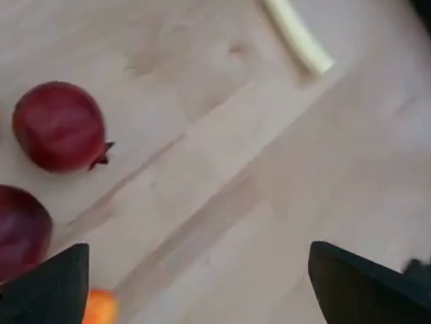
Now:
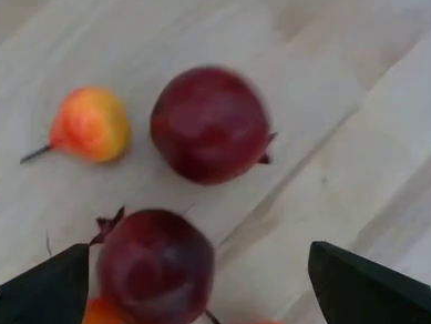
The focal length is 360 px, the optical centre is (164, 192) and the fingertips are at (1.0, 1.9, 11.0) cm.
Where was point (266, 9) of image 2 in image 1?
[123, 52]
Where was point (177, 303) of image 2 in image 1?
[14, 257]
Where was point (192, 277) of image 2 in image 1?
[29, 238]
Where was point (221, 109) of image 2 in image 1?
[68, 115]
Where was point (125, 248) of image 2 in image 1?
out of view
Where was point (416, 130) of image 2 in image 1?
[225, 156]
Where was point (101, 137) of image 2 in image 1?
out of view
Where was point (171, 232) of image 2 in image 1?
[15, 200]
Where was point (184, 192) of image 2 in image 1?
[41, 181]
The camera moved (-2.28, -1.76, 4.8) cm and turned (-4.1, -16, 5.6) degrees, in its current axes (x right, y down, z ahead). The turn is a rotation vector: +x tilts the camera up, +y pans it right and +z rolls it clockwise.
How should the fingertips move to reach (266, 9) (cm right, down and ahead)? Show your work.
Same point in image 1: (123, 52)
Lens distortion: small
Corrected for the turn = (123, 52) rotated by (4.1, 16, -5.6) degrees = (209, 21)
Disparity in x = 209 − 266 = -57 px
Pixels from centre = 209 − 164 = 45 px
Depth = (focal length × move right − pixels from centre × move ahead) / disparity = (360 × (-2.28) − 45 × 4.8) / (-57) = (-820.8 − 216) / (-57) = -1036.8 / (-57) = 18.2 cm
Right of the camera = (x − centre x) × depth / focal length = (266 − 164) × 18.2 / 360 = 5.2 cm
Down from the camera = (y − centre y) × depth / focal length = (9 − 192) × 18.2 / 360 = -9.3 cm
Offset = (right, down, depth) − fingertips = (5.2, -9.3, 18.2) − (1.0, 1.9, 11.0) = (4.2, -11.2, 7.2) cm
Between the fingers? no
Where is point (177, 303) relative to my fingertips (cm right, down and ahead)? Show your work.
Same point in image 1: (14, 257)
Lens distortion: small
Corrected for the turn = (14, 257) rotated by (4.1, 16, -5.6) degrees = (128, 236)
Disparity in y = 236 − 303 = -67 px
Pixels from centre = 236 − 192 = 44 px
Depth = (focal length × move down − pixels from centre × move ahead) / disparity = (360 × (-1.76) − 44 × 4.8) / (-67) = (-633.6 − 211.2) / (-67) = -844.8 / (-67) = 12.6 cm
Right of the camera = (x − centre x) × depth / focal length = (177 − 164) × 12.6 / 360 = 0.5 cm
Down from the camera = (y − centre y) × depth / focal length = (303 − 192) × 12.6 / 360 = 3.9 cm
Offset = (right, down, depth) − fingertips = (0.5, 3.9, 12.6) − (1.0, 1.9, 11.0) = (-0.5, 2.0, 1.6) cm
Between the fingers? no
